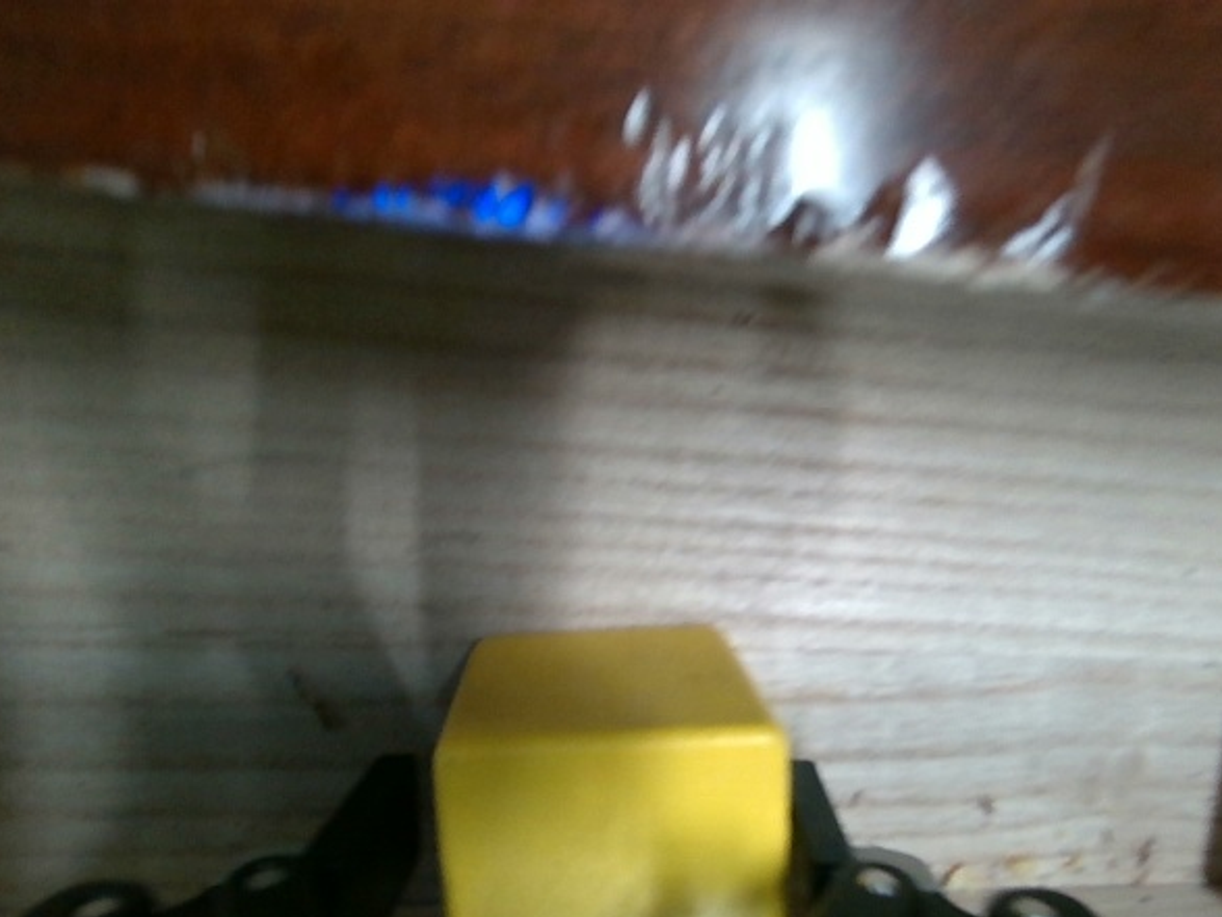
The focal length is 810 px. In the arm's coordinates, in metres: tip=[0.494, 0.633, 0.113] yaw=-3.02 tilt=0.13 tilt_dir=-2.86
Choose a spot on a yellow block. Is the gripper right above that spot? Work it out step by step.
Yellow block: pixel (612, 764)
Going straight down, the gripper lands at: (602, 795)
Offset right in the picture ~ -0.002 m
Offset up in the picture ~ 0.026 m
Picture right, in the arm's axes = (cos(yaw), sin(yaw)) = (cos(-3.02), sin(-3.02)) = (-0.993, -0.121)
Picture up, in the arm's axes = (-sin(yaw), cos(yaw)) = (0.121, -0.993)
Move = offset right * picture right + offset up * picture up = -0.002 * (-0.993, -0.121) + 0.026 * (0.121, -0.993) = (0.005, -0.026) m
New position = tip + move = (0.494, 0.633) + (0.005, -0.026) = (0.499, 0.607) m
Length of the move = sqrt(0.005**2 + (-0.026)**2) = 0.026 m
Lined up (within 0.02 m)? 0.026 >= 0.02, so no
